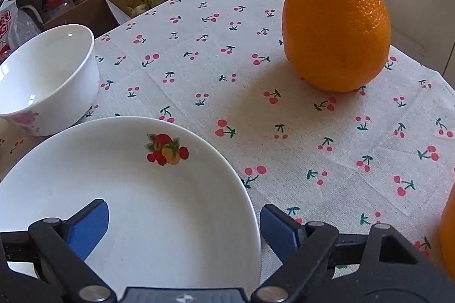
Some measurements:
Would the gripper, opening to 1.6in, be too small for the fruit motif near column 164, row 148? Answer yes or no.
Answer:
No.
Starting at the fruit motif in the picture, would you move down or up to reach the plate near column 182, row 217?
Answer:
Down.
